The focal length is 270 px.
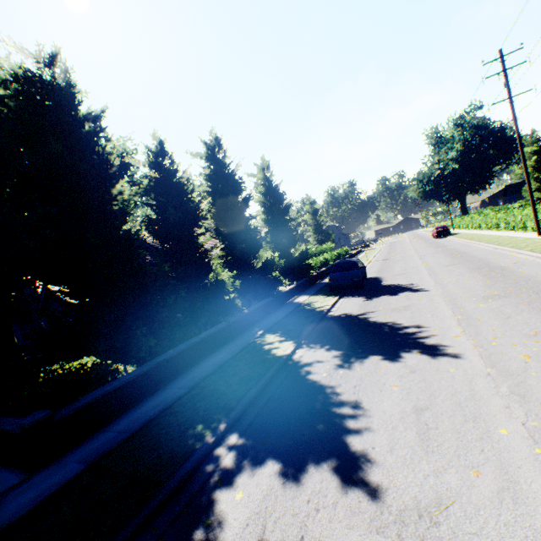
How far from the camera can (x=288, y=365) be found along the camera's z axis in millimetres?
7293

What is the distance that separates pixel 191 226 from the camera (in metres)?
11.9

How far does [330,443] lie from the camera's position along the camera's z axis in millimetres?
4031

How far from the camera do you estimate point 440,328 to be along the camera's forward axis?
23.5 ft

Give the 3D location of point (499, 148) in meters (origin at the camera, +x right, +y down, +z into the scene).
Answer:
(48.79, -26.06, 57.72)

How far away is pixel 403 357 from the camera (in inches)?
239

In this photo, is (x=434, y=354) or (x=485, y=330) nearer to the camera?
(x=434, y=354)

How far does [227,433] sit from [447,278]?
12.1 m

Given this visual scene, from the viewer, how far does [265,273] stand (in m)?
15.6

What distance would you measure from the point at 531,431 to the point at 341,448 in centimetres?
234

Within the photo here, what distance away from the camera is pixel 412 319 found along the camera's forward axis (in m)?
8.33

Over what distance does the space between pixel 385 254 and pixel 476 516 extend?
33.6 meters

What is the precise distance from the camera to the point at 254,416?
17.3ft

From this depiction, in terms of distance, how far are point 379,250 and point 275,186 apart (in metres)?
27.7

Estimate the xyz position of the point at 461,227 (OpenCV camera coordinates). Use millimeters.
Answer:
(29640, -6608, 41875)

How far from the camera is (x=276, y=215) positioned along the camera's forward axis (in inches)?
808

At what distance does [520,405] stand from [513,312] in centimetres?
430

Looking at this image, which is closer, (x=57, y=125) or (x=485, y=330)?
(x=485, y=330)

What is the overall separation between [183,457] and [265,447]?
53.2 inches

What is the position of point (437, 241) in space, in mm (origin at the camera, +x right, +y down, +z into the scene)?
(20927, -3656, 33906)

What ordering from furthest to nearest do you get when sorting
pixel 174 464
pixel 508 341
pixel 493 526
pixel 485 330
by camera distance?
pixel 485 330
pixel 508 341
pixel 174 464
pixel 493 526

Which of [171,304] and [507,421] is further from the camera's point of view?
[171,304]

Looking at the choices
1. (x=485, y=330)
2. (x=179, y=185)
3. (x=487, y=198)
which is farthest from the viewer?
(x=487, y=198)
